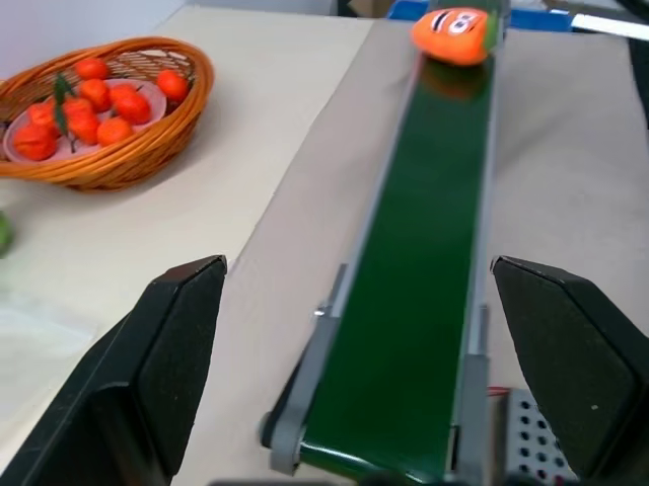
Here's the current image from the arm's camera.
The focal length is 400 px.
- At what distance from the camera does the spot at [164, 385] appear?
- 66 mm
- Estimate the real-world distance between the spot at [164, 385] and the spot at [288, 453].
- 176 mm
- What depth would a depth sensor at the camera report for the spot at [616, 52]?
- 555 mm
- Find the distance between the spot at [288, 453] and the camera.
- 217 mm
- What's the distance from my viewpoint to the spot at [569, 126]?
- 464 mm
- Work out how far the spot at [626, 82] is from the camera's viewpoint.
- 512 mm
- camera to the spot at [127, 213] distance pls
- 427 mm
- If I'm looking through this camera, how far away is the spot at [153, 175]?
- 462 mm
